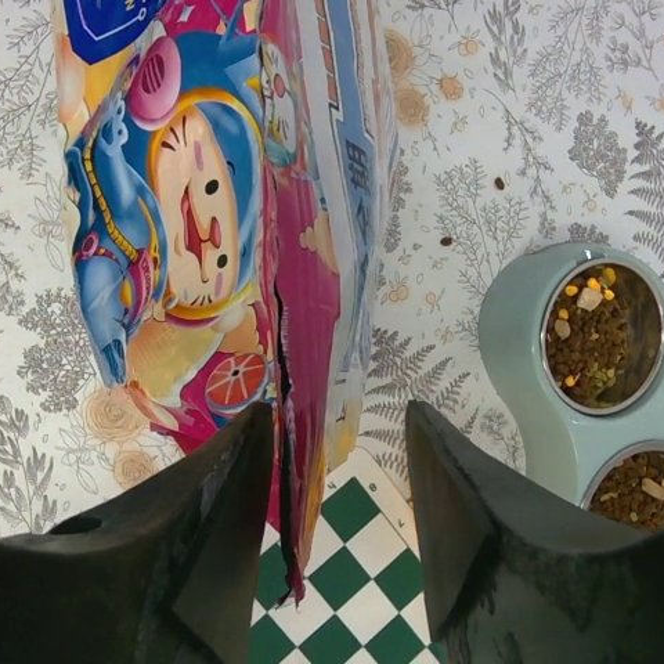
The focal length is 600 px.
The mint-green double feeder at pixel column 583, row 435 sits 0.354 m from the gripper's fingertips.
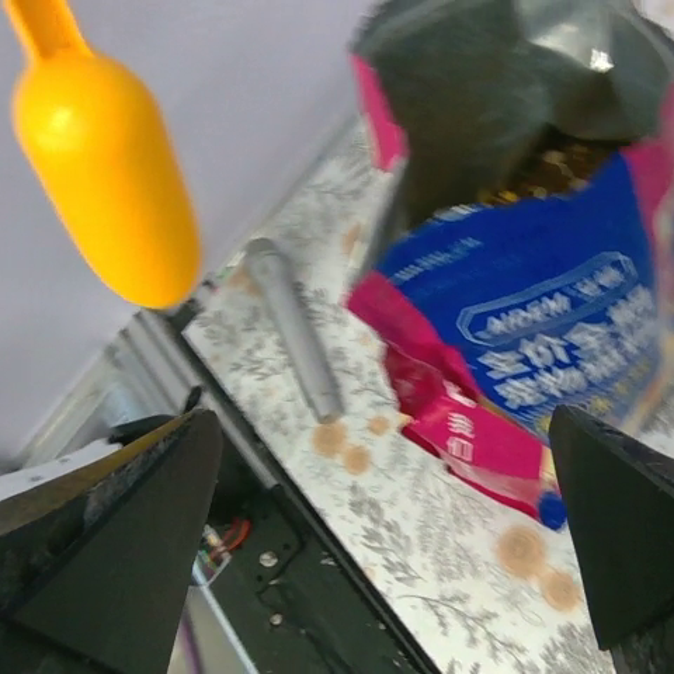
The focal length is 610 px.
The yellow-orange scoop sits 0.182 m from the gripper's fingertips.
